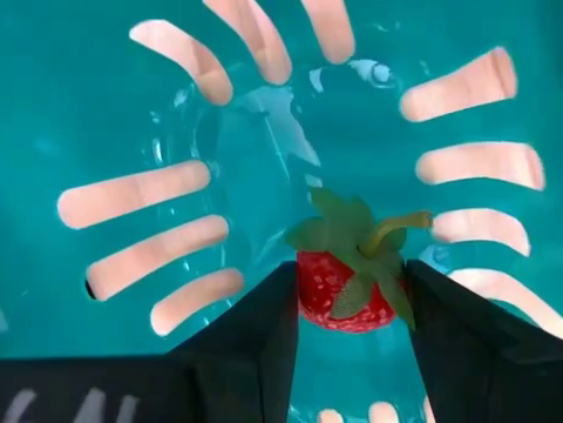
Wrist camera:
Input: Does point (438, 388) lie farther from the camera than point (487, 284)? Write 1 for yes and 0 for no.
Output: 0
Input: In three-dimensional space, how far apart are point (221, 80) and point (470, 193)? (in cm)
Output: 11.4 cm
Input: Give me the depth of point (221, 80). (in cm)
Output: 16.3 cm
